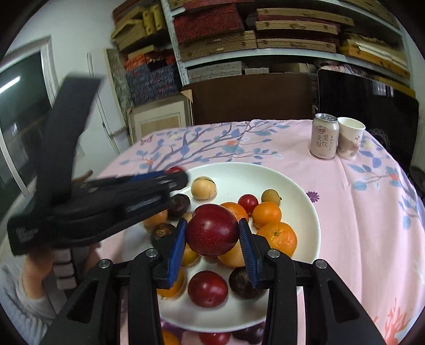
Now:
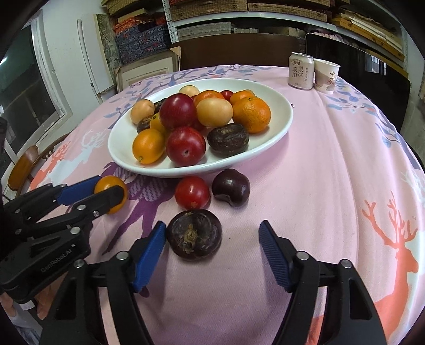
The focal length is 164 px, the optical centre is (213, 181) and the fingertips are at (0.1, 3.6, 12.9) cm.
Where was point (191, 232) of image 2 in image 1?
out of view
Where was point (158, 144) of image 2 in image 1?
[180, 282]
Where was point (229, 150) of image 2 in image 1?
[249, 296]
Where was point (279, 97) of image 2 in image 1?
[304, 200]
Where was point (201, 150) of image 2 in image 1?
[223, 296]
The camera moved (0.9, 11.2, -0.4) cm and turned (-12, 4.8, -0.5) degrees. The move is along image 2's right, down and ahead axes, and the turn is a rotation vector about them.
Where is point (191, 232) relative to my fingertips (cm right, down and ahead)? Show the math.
In image 1: out of view, so can't triangulate
Estimated depth: about 11.0 cm
Right of the camera: about -1.5 cm
Down from the camera: about 3.6 cm
From the fingertips = (right, down, depth) - fingertips = (-1.5, 3.6, 11.0) - (0.1, 3.6, 12.9) = (-1.6, 0.0, -1.9) cm
Between the fingers? yes
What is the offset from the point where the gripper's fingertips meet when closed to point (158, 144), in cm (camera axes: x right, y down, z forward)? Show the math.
In image 1: (180, 282)
Lens distortion: too large to triangulate
Estimated depth: about 16.4 cm
Right of the camera: about -5.8 cm
Down from the camera: about -3.9 cm
From the fingertips = (right, down, depth) - fingertips = (-5.8, -3.9, 16.4) - (0.1, 3.6, 12.9) = (-5.9, -7.5, 3.5) cm
Between the fingers? no
